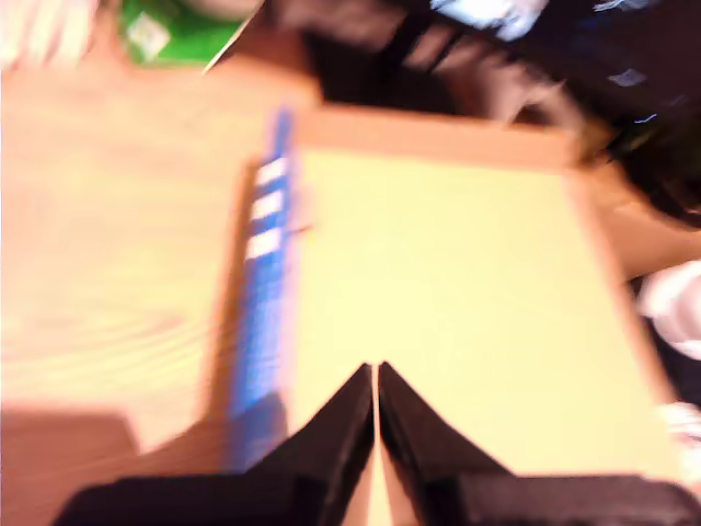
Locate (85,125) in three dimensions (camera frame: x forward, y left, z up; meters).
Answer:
(0.329, 0.183, 0.098)

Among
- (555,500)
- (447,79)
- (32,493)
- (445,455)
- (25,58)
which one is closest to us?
(555,500)

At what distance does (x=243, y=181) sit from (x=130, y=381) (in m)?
0.172

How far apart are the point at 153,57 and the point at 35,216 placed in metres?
0.178

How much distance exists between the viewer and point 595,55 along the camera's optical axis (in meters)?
0.443

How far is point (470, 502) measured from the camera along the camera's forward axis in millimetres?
54

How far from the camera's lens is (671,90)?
0.494 meters

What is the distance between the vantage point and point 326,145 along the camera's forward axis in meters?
0.347

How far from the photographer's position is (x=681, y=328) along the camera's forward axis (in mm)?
394

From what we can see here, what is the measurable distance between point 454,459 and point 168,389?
0.677ft

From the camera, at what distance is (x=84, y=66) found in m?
0.360

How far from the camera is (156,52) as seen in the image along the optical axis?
1.280 ft

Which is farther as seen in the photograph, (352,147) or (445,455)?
(352,147)

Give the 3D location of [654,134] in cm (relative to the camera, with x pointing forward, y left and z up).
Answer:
(62.8, -36.7, 17.6)

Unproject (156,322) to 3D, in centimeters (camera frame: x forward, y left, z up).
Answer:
(27.1, 11.3, -2.7)

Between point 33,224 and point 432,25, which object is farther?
point 432,25

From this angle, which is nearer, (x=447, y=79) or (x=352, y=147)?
(x=352, y=147)

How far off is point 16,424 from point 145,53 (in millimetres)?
292

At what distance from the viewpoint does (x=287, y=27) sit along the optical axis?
514 millimetres

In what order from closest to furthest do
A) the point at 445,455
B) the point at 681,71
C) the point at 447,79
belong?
1. the point at 445,455
2. the point at 681,71
3. the point at 447,79

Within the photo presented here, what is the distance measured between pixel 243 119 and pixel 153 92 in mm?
68

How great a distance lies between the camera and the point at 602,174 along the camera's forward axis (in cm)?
69.5

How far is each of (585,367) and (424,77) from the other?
17.16 inches
